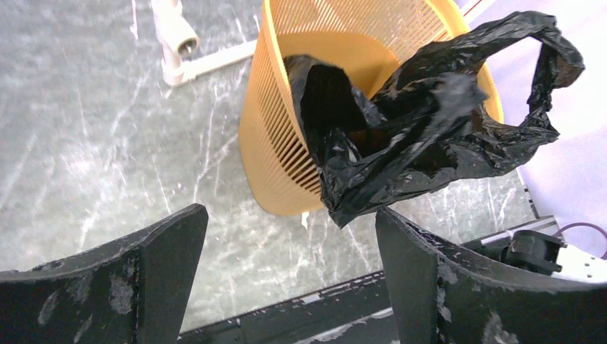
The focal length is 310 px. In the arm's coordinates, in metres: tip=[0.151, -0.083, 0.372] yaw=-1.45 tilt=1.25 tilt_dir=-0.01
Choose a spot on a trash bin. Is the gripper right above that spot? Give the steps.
Trash bin: at (363, 35)
Where the gripper would land: (211, 258)
Offset right in the picture ≈ 0.155 m
Offset up in the picture ≈ 0.298 m
Picture right, in the arm's axes = (cos(yaw), sin(yaw)) = (cos(-1.45), sin(-1.45)) = (0.121, -0.993)
Picture up, in the arm's axes = (-sin(yaw), cos(yaw)) = (0.993, 0.121)
Move = offset right × picture right + offset up × picture up = 0.155 × (0.121, -0.993) + 0.298 × (0.993, 0.121) = (0.315, -0.118) m
Goal = tip + move = (0.151, -0.083) + (0.315, -0.118) = (0.466, -0.201) m
Length of the move = √(0.315² + (-0.118)²) = 0.336 m
Lined up (within 0.02 m)? 0.336 ≥ 0.02, so no
